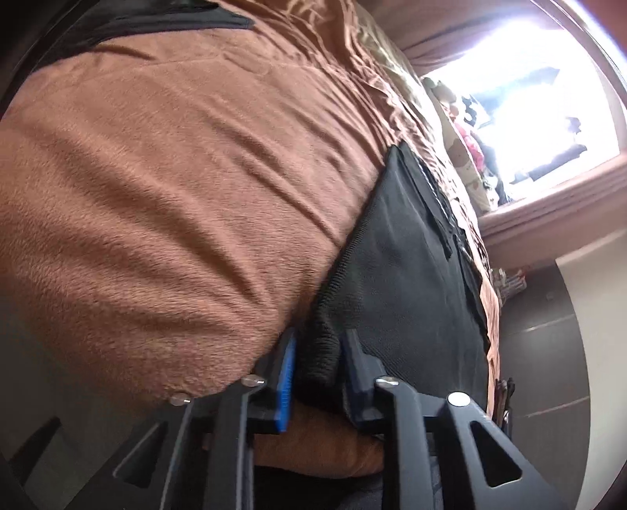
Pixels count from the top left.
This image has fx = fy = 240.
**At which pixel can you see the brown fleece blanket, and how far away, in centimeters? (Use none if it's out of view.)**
(176, 195), 9.0 cm

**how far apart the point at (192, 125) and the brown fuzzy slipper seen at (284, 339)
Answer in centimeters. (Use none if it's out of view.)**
none

